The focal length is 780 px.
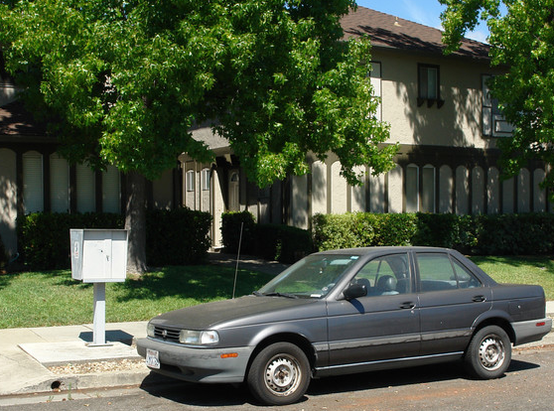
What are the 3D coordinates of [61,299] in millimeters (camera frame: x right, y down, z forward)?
(-3891, 1693, 14150)

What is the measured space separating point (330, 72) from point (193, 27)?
2723 millimetres

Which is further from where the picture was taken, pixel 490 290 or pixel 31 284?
pixel 31 284

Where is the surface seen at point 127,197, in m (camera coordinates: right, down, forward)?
(-3.43, -0.19, 18.04)

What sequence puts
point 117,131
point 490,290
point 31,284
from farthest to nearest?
1. point 31,284
2. point 117,131
3. point 490,290

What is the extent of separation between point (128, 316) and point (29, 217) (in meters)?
5.89

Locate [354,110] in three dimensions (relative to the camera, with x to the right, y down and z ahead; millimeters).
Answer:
(1365, -1659, 13726)

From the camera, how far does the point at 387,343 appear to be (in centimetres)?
829

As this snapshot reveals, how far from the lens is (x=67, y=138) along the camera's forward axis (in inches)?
664

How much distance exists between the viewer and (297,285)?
871 cm

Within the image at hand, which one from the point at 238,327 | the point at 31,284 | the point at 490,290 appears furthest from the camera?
the point at 31,284

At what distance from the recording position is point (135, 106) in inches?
481

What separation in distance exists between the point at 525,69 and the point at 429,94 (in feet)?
15.3

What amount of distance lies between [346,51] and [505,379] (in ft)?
25.2

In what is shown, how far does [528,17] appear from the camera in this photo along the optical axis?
17976 millimetres

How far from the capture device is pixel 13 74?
15807mm

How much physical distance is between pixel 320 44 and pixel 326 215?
652 centimetres

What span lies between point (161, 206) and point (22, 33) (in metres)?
8.27

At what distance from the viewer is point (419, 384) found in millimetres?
8840

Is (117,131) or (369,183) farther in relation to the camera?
(369,183)

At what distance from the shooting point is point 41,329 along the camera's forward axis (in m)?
12.0

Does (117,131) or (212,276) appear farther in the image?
(212,276)

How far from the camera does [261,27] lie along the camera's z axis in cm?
1262
